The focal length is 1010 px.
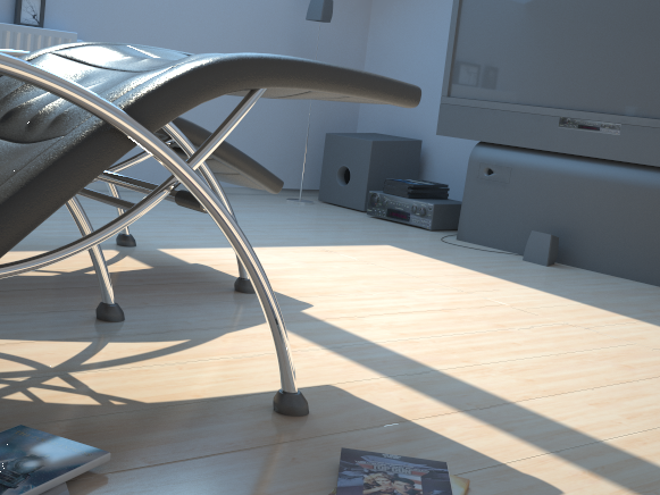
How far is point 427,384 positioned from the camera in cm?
240

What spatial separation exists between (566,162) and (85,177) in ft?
10.7

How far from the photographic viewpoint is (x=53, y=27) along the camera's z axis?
490cm

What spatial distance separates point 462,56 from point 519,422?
10.2 feet

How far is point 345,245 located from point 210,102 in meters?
1.63

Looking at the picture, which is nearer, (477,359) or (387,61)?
(477,359)

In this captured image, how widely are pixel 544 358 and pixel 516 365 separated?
0.49ft

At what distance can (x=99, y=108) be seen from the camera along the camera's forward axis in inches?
64.8

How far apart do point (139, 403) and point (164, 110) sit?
0.61 meters

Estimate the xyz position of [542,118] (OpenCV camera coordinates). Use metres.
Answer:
(0.98, -0.60, 4.68)

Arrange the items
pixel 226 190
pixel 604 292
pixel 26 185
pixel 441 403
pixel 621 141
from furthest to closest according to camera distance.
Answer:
1. pixel 226 190
2. pixel 621 141
3. pixel 604 292
4. pixel 441 403
5. pixel 26 185

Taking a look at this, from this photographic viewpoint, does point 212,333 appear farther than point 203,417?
Yes

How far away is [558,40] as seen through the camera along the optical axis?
462 cm

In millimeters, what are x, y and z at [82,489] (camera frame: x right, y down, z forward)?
(-385, 376, 1576)

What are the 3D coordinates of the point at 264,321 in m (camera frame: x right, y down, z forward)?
(-0.18, 0.21, 2.81)

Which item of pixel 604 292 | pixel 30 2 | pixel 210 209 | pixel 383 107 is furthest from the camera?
pixel 383 107

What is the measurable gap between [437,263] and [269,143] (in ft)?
6.68

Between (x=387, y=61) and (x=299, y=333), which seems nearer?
(x=299, y=333)

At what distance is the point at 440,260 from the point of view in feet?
14.0

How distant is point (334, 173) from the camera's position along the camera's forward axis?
19.1 ft

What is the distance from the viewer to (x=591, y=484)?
1.88 meters

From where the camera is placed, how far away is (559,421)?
7.34ft

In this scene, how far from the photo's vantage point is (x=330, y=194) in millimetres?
5855
